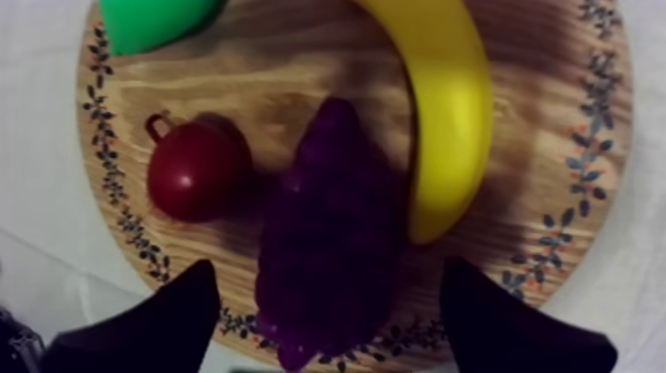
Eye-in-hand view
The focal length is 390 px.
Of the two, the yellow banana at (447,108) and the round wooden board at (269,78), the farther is the round wooden board.
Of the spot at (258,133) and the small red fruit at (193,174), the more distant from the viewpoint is the spot at (258,133).
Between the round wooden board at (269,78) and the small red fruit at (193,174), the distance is 6.0 cm.
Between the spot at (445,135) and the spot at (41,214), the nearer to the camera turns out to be the spot at (445,135).
